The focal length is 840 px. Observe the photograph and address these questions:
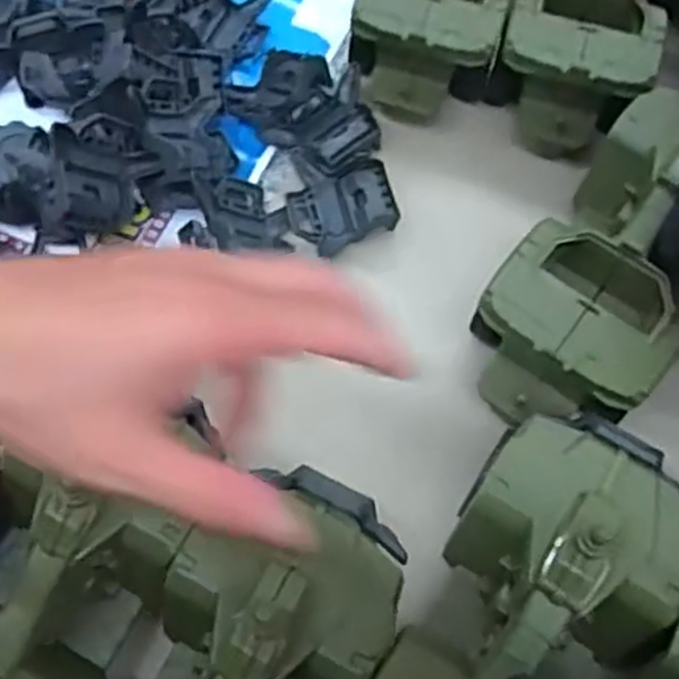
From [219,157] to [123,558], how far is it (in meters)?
0.22

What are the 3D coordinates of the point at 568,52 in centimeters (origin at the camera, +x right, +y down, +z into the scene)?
(11.6, -14.7, 43.0)

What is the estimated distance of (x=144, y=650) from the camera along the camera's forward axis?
0.35m

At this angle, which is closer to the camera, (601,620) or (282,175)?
(601,620)

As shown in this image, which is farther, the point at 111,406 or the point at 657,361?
the point at 657,361

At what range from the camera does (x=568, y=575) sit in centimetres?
30.5

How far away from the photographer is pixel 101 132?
1.320 ft

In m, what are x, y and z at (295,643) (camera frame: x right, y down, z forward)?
(-0.015, 0.103, 0.289)

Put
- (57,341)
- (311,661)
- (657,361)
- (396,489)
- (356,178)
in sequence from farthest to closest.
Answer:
1. (356,178)
2. (396,489)
3. (657,361)
4. (311,661)
5. (57,341)

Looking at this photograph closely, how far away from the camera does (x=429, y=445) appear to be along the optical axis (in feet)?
1.35

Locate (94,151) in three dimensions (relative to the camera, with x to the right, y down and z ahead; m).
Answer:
(-0.122, -0.094, 0.403)

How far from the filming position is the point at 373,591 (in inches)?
12.25

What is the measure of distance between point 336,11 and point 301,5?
0.02 meters

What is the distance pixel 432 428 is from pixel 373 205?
12.1 centimetres

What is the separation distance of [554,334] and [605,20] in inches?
7.51

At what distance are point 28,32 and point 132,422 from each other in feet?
1.03

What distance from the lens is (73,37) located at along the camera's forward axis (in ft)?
1.49

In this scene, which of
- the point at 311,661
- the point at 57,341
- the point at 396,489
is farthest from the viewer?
the point at 396,489

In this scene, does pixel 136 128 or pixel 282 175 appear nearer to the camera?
pixel 136 128

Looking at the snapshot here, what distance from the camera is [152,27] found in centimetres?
44.8

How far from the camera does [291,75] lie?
18.94 inches

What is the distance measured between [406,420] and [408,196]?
4.99 inches

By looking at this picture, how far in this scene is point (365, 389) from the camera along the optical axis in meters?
0.41
